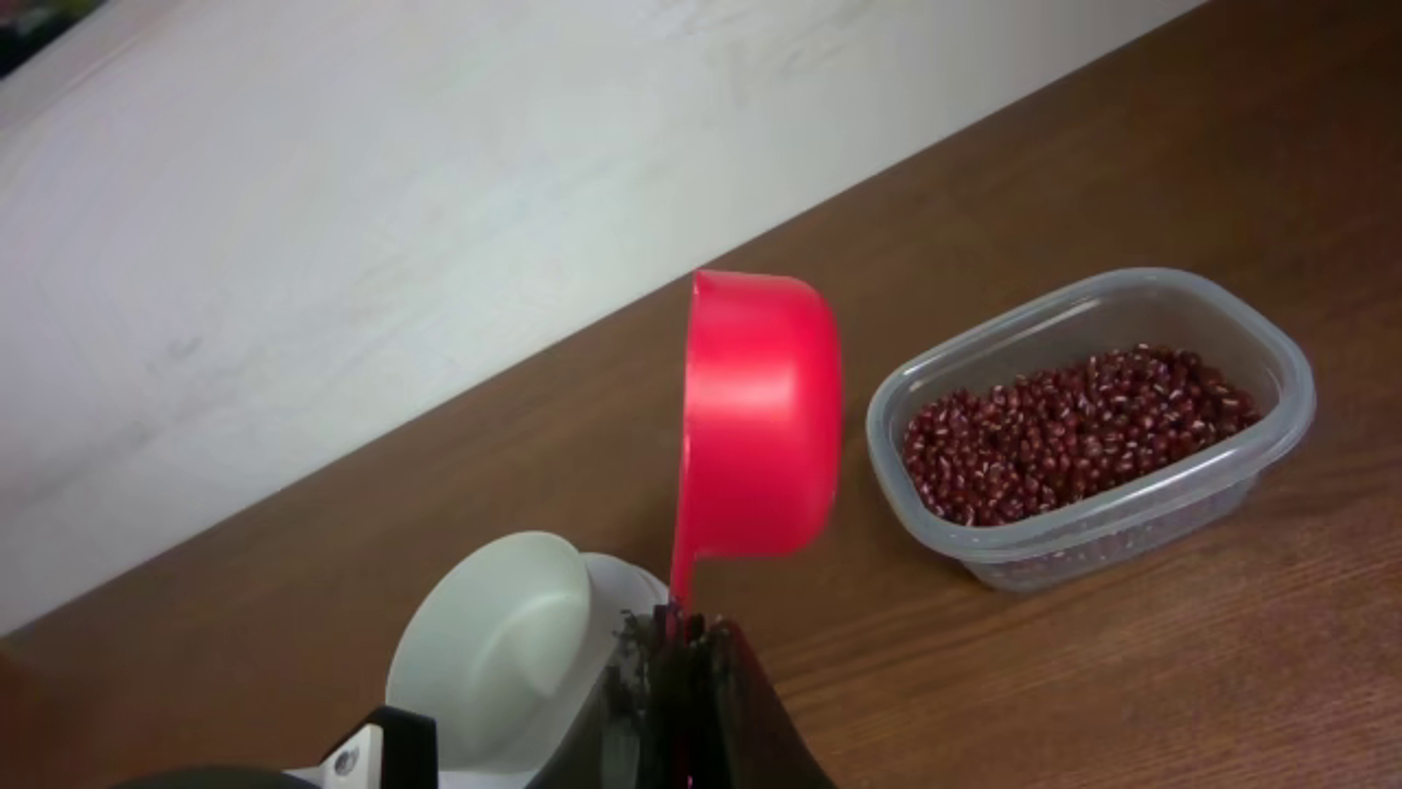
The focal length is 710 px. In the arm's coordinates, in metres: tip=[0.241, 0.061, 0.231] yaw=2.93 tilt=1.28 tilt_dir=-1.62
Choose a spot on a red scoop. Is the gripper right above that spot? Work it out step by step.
Red scoop: pixel (756, 417)
Where the gripper would land: below the picture
Gap right in the picture ≈ 0.019 m
Gap up in the picture ≈ 0.018 m
Picture right, in the arm's axes = (cos(yaw), sin(yaw)) = (cos(2.93), sin(2.93)) = (-0.978, 0.210)
Picture up, in the arm's axes = (-sin(yaw), cos(yaw)) = (-0.210, -0.978)
Move = gap right · picture right + gap up · picture up = 0.019 · (-0.978, 0.210) + 0.018 · (-0.210, -0.978) = (-0.022, -0.014) m
Goal = tip + move = (0.241, 0.061) + (-0.022, -0.014) = (0.219, 0.047) m
Length of the move = √((-0.022)² + (-0.014)²) = 0.026 m
Lined up (within 0.02 m)? 0.026 ≥ 0.02, so no
